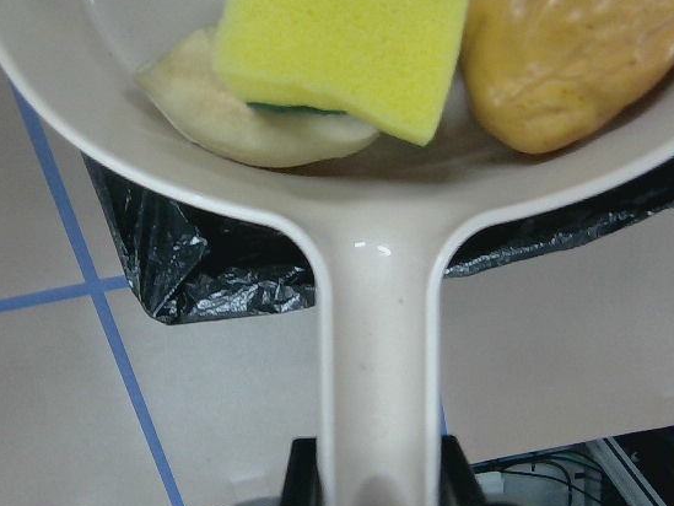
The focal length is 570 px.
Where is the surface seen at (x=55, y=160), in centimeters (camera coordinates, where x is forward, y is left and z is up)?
(37.9, 18.7, 6.2)

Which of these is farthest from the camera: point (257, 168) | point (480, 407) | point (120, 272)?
point (480, 407)

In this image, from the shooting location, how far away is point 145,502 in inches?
18.98

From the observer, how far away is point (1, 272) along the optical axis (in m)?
0.401

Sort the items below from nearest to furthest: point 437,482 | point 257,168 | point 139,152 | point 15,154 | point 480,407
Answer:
point 437,482
point 139,152
point 257,168
point 15,154
point 480,407

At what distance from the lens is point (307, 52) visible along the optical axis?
0.153 m

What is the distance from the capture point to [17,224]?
39.1 centimetres

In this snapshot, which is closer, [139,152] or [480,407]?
[139,152]

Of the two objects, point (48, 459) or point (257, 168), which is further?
point (48, 459)

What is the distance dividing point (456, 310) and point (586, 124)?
29.0cm

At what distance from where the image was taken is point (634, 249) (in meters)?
0.440

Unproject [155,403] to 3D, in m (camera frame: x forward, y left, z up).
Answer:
(0.449, 0.145, -0.120)

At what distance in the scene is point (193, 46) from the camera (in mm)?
182

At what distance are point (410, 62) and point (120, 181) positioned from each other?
189 millimetres

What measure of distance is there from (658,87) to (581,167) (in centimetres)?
3.8

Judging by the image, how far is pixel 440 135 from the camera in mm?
193

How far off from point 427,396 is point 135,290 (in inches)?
8.39

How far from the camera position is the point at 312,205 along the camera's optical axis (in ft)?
0.498

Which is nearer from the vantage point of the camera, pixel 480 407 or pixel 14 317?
pixel 14 317

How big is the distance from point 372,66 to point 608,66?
66 millimetres

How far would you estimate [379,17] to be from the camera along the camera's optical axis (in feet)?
0.496

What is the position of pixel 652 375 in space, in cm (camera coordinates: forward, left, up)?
(48.1, -26.7, -10.4)

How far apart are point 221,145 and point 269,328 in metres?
0.273
